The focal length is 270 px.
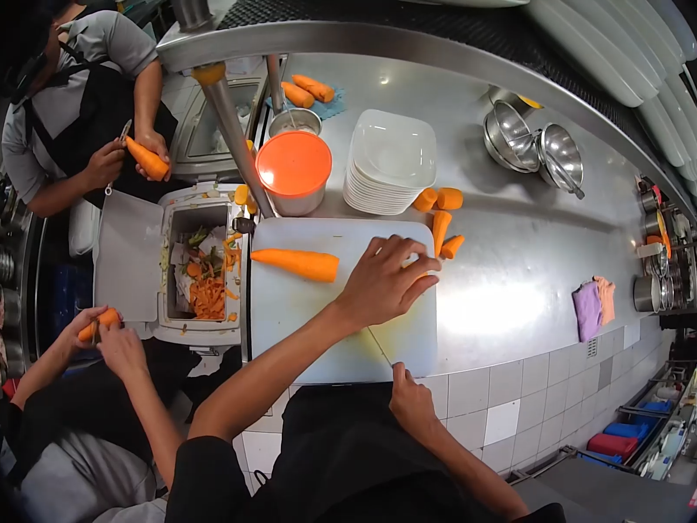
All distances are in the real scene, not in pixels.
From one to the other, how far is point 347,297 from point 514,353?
1.818 ft

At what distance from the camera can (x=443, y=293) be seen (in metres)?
0.601

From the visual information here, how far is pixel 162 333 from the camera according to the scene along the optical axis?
65.6 cm

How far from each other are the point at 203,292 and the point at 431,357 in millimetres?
746

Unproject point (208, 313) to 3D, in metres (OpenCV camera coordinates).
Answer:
(-0.491, 0.176, 0.834)

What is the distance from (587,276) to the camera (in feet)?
2.214

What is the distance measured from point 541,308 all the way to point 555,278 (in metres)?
0.120

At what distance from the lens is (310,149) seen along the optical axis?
1.504 ft

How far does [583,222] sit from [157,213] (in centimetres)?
148.7

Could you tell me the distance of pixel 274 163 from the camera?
1.493 feet

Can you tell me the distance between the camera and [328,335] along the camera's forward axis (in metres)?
0.338

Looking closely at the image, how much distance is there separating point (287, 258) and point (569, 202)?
3.150ft

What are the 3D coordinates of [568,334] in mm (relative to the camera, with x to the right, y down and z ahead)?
(710, 232, 624)

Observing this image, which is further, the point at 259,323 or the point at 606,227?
the point at 606,227

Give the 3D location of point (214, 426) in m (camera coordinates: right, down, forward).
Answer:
(-0.164, 0.195, 0.248)

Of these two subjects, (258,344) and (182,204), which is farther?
(182,204)

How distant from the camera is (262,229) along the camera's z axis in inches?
21.55

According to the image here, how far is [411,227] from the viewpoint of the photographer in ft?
1.962

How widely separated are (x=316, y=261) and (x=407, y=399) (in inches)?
11.87

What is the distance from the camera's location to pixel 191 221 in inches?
42.85
